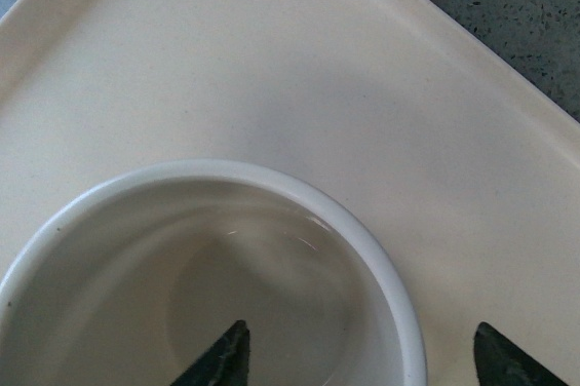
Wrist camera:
[request] Cutting the print down the middle and keeping only the left piece, would you still have most of the plate at (493, 196)?
[reply] no
[request] If the robot turns its camera a little to the left, does the plate at (493, 196) move toward the middle of the view?
[reply] no
